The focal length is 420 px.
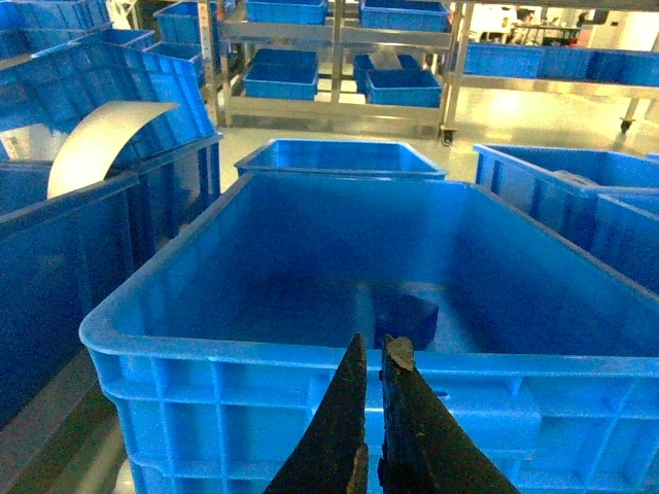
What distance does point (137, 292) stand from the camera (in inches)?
8.87

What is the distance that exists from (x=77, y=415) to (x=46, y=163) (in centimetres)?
37.2

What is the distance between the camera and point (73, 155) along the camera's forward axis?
49.3 centimetres

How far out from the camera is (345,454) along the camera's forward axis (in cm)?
6.3

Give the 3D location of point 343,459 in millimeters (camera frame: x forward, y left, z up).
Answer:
(62, -1, -30)

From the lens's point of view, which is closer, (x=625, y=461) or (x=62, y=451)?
(x=625, y=461)

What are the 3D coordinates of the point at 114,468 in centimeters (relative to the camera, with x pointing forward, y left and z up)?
(32.6, 17.6, -16.6)

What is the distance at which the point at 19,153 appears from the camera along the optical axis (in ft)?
1.857

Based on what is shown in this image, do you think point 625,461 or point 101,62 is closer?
point 625,461

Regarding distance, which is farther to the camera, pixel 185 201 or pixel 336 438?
pixel 185 201

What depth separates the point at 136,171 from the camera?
54.5 cm

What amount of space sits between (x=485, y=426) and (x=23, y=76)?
2.180 ft

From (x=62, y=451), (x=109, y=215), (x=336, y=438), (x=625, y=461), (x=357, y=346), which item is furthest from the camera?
(x=109, y=215)

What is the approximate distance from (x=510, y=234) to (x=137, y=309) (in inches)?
14.03

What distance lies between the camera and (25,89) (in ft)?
1.779

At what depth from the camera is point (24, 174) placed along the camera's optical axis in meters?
0.520

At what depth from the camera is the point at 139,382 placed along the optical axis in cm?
19.0

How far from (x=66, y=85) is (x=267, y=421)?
1.854 feet

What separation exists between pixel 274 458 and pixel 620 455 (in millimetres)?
174

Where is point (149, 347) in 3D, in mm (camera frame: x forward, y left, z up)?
(178, 81, -39)

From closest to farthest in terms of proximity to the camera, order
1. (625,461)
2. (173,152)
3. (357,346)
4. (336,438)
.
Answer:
1. (336,438)
2. (357,346)
3. (625,461)
4. (173,152)

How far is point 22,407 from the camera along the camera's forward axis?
1.167 feet

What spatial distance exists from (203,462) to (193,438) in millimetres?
16
